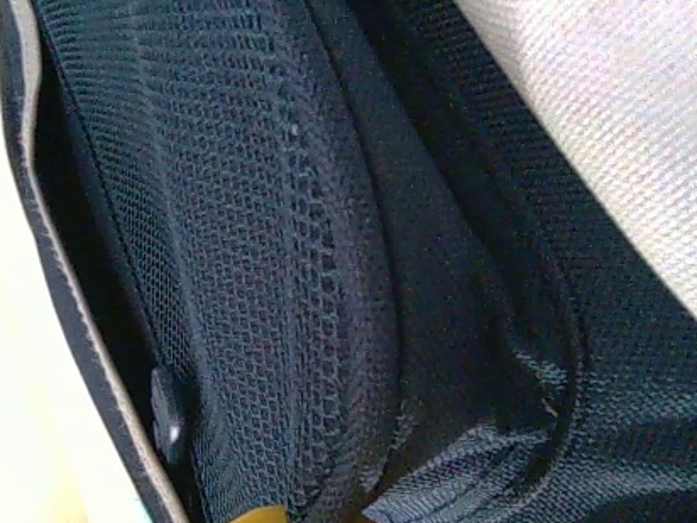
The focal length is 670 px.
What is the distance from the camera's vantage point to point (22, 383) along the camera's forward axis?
2.441ft

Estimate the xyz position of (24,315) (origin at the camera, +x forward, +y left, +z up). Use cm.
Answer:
(66.7, 33.9, -5.6)

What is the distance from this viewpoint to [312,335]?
0.084 metres

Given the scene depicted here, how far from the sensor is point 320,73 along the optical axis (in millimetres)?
83

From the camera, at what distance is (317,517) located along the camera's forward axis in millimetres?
81

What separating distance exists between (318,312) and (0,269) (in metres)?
0.726

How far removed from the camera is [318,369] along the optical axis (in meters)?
0.083

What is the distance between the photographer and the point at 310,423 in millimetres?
84

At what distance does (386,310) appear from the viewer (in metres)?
0.080

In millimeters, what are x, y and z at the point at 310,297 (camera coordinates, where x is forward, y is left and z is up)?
(84, 5, -5)

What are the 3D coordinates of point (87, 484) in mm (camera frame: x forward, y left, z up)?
(629, 260, -222)

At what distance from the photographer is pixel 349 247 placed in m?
0.080

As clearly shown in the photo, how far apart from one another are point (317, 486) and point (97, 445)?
1.799 feet

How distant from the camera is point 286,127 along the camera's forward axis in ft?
0.279
